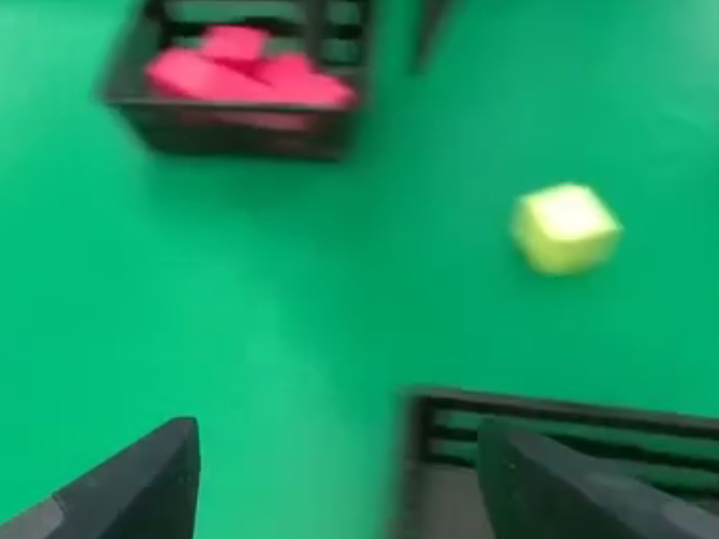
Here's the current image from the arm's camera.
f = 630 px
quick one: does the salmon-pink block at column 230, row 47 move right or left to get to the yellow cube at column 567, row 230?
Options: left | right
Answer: right
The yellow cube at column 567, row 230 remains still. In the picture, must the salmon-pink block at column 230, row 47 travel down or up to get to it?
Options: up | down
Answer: down
